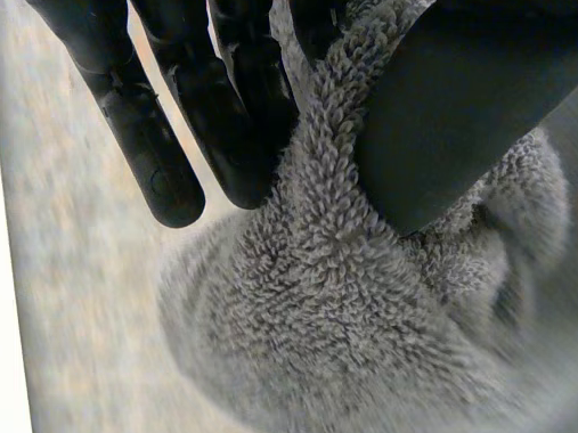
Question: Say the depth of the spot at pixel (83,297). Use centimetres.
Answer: About 65.5 centimetres

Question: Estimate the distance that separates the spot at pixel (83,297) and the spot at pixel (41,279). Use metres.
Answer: About 0.067 metres

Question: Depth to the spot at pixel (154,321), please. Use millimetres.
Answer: About 652 millimetres

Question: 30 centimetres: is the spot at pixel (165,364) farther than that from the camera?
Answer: Yes

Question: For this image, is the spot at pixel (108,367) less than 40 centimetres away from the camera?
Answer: No

